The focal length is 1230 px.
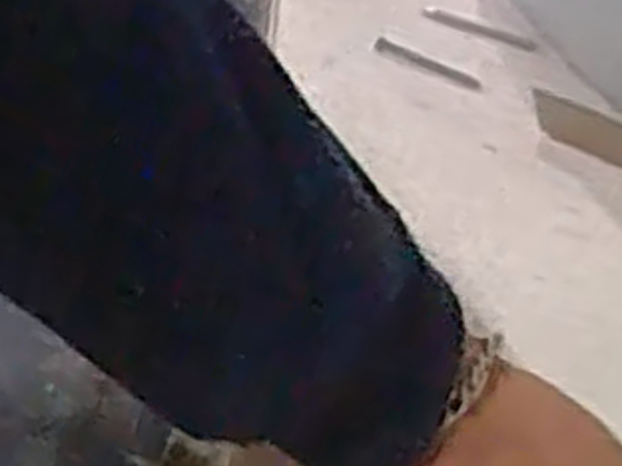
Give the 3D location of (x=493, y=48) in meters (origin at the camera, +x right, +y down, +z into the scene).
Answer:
(0.063, -0.065, 0.455)

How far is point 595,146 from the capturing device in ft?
1.45

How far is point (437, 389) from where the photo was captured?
33.2cm

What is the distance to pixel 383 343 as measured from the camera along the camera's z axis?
313mm

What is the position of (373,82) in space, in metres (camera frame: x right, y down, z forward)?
(0.021, -0.052, 0.440)

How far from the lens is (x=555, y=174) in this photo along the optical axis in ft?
1.43

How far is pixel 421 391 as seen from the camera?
0.33 meters

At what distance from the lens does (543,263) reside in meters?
0.42

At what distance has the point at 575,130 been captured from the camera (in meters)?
0.44

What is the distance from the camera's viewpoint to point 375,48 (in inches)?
17.55

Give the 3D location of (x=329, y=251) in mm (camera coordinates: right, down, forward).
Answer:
(4, 5, 294)

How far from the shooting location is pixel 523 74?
0.45m

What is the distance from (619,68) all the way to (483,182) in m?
0.06
